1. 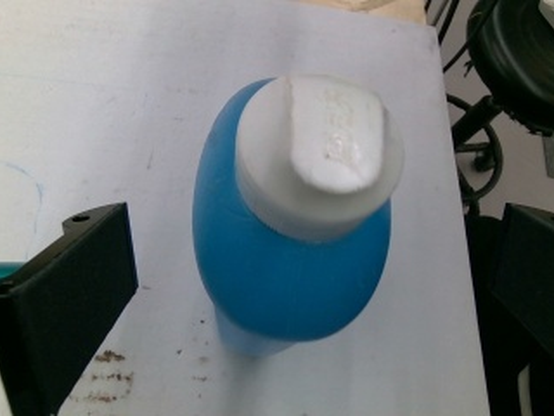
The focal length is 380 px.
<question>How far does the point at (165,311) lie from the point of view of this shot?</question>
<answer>Looks like 23.2 centimetres.</answer>
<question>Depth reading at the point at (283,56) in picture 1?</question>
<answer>31.7 centimetres from the camera.</answer>
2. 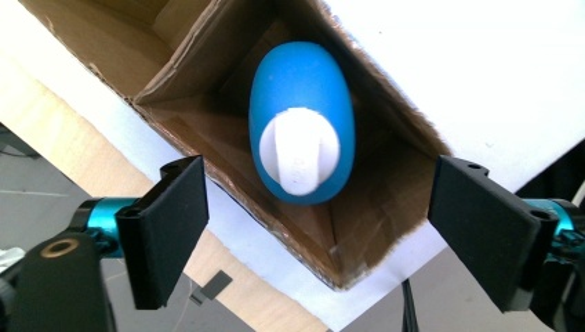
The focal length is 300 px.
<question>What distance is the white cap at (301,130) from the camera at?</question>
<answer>That's 11.7 centimetres.</answer>
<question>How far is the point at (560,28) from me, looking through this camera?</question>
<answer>27.5 centimetres, roughly.</answer>
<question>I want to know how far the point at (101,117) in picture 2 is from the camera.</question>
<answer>32.3 centimetres.</answer>
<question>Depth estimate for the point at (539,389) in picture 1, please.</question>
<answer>Maybe 33.2 centimetres.</answer>
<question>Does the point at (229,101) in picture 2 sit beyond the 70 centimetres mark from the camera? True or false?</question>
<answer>False.</answer>
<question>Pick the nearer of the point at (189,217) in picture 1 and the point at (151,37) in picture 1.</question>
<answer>I'd say the point at (189,217) in picture 1.</answer>
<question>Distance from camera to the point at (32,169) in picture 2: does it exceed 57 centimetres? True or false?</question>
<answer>True.</answer>
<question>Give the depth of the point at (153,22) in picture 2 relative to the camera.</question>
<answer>Roughly 28.8 centimetres from the viewpoint.</answer>
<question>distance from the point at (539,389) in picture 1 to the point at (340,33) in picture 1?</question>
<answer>Straight line: 36.4 centimetres.</answer>
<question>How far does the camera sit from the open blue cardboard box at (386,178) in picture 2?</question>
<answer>Looks like 23.3 centimetres.</answer>
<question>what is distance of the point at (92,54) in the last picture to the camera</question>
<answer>The camera is 15.2 centimetres from the point at (92,54) in the last picture.</answer>
